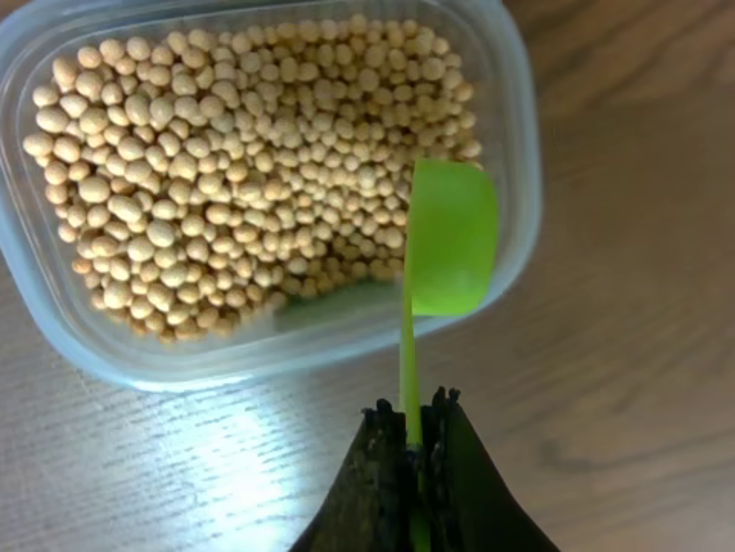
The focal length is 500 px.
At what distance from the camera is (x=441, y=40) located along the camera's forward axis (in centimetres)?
16.9

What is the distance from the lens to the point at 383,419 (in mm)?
87

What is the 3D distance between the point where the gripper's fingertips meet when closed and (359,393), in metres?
0.161

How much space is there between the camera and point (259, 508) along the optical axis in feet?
0.842

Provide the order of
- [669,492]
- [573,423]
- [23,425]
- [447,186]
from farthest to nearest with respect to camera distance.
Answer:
1. [669,492]
2. [573,423]
3. [23,425]
4. [447,186]

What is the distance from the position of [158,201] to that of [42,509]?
17.0cm

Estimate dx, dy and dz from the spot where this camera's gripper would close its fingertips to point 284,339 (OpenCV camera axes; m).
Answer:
(-0.034, -0.013, 0.073)

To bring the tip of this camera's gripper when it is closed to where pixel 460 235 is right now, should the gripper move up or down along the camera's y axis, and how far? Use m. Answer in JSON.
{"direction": "up", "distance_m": 0.045}

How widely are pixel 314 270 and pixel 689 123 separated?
0.728ft

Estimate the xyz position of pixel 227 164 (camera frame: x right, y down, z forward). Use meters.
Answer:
(-0.045, -0.036, 0.164)

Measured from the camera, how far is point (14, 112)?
0.135 metres

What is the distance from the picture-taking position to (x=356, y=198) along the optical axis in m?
0.180

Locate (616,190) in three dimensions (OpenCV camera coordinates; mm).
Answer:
(134, -46, 257)

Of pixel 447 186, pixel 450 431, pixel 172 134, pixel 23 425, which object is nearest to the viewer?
pixel 450 431

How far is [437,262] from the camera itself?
127 mm

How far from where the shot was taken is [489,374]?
10.54 inches

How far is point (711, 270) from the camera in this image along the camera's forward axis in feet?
0.932

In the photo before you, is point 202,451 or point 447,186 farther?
point 202,451

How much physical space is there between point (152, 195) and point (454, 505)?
0.135 meters

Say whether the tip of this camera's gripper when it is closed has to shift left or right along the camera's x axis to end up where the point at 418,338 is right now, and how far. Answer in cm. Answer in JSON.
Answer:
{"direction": "right", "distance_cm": 2.0}

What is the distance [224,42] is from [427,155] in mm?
76

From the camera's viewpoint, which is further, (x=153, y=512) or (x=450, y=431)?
(x=153, y=512)

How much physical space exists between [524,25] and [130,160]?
0.181 meters

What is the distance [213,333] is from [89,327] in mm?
36

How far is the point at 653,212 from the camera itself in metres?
0.265

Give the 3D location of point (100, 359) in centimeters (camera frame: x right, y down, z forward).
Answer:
(-7.8, 2.4, 15.0)

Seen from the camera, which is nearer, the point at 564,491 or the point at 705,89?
the point at 705,89
